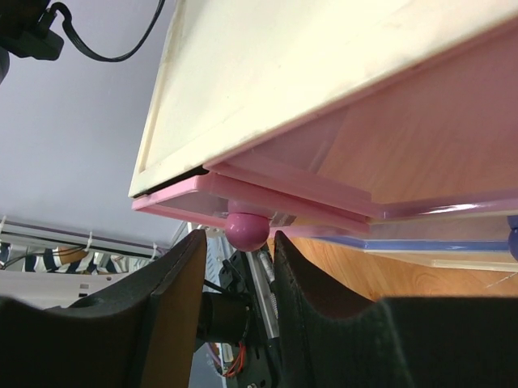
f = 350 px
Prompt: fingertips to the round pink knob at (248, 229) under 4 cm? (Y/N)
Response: Y

